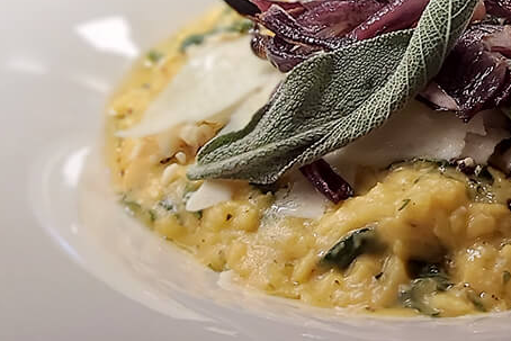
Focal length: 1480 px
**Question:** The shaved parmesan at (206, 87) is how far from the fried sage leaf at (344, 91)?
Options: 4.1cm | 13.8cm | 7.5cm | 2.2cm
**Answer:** 4.1cm

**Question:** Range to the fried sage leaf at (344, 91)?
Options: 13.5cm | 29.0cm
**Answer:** 29.0cm

